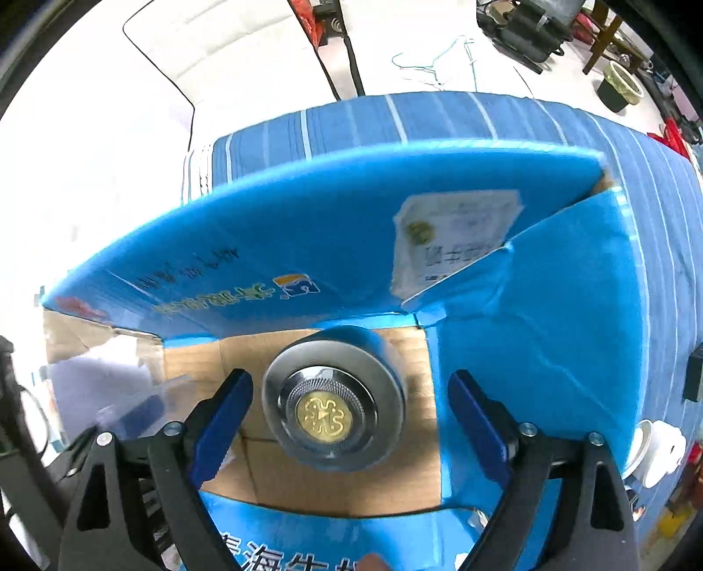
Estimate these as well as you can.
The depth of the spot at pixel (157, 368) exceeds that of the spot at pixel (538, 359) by 100 mm.
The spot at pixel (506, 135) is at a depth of 138 mm.
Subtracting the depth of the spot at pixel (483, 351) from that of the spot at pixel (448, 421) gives 29 mm.
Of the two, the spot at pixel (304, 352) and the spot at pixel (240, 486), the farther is the spot at pixel (240, 486).
